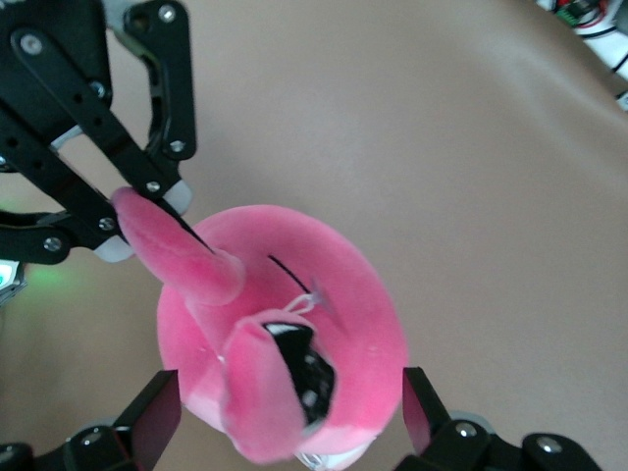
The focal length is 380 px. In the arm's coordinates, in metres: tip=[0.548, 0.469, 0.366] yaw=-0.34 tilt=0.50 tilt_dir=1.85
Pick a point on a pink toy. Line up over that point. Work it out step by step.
Pink toy: at (282, 339)
Going straight down, the gripper lands at: (296, 374)
Gap right in the picture ≈ -0.004 m
Gap up in the picture ≈ 0.015 m
Picture right, in the arm's axes = (cos(yaw), sin(yaw)) = (cos(-0.34), sin(-0.34)) = (0.943, -0.333)
Picture up, in the arm's axes = (-sin(yaw), cos(yaw)) = (0.333, 0.943)
Move = gap right × picture right + gap up × picture up = -0.004 × (0.943, -0.333) + 0.015 × (0.333, 0.943) = (0.001, 0.015) m
New position = tip + move = (0.548, 0.469) + (0.001, 0.015) = (0.549, 0.484) m
Distance to move = √(0.001² + 0.015²) = 0.015 m
Lined up before the move (within 0.02 m)? 0.015 < 0.02, so yes
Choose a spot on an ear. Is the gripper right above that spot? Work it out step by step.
Ear: at (210, 279)
Going straight down, the gripper lands at: (296, 374)
Gap right in the picture ≈ -0.035 m
Gap up in the picture ≈ 0.043 m
Picture right, in the arm's axes = (cos(yaw), sin(yaw)) = (cos(-0.34), sin(-0.34)) = (0.943, -0.333)
Picture up, in the arm's axes = (-sin(yaw), cos(yaw)) = (0.333, 0.943)
Move = gap right × picture right + gap up × picture up = -0.035 × (0.943, -0.333) + 0.043 × (0.333, 0.943) = (-0.019, 0.052) m
New position = tip + move = (0.548, 0.469) + (-0.019, 0.052) = (0.529, 0.521) m
Distance to move = √((-0.019)² + 0.052²) = 0.055 m
Lined up (within 0.02 m)? 0.055 ≥ 0.02, so no
